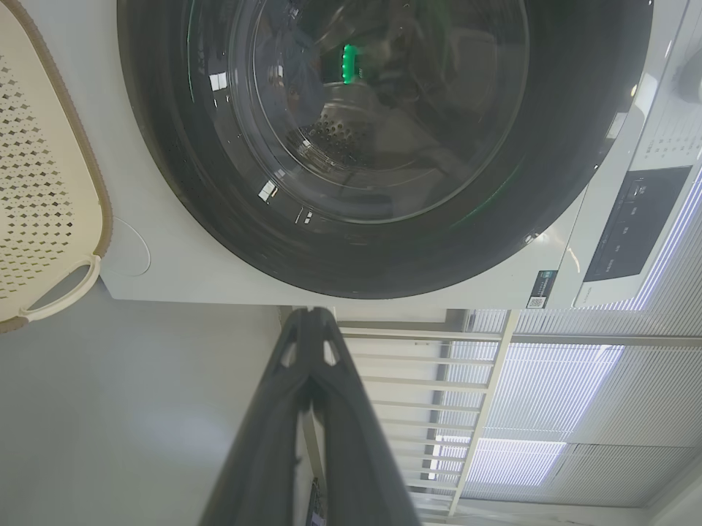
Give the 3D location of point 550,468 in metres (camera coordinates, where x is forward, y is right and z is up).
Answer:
(2.084, 1.121, -1.158)

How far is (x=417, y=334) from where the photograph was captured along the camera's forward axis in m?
1.711

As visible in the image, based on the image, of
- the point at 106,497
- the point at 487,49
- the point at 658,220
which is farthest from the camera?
the point at 106,497

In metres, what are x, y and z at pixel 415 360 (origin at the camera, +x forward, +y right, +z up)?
(1.758, 0.308, -0.470)

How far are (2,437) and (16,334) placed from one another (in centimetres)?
12.3

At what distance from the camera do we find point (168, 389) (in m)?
0.752

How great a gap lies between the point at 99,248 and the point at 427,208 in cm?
38.2

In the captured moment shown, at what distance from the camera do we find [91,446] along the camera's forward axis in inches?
20.63

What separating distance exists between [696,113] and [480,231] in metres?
0.236

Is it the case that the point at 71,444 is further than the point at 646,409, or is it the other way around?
the point at 646,409

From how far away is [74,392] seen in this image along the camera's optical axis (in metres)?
0.494

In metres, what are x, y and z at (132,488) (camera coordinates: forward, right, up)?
(0.626, -0.405, -0.422)

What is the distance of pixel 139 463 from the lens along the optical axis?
647mm

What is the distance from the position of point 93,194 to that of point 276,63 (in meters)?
0.259

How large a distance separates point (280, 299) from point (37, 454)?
1.256 feet

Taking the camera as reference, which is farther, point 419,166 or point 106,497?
point 106,497

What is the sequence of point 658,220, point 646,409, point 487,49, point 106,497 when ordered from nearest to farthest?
point 487,49, point 658,220, point 106,497, point 646,409

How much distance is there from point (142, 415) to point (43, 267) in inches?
16.74

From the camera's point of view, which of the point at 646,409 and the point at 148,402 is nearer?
the point at 148,402

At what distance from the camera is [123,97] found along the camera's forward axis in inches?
13.99

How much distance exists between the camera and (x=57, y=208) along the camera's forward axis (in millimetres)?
384

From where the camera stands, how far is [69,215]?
1.272ft

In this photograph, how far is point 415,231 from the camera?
412 millimetres
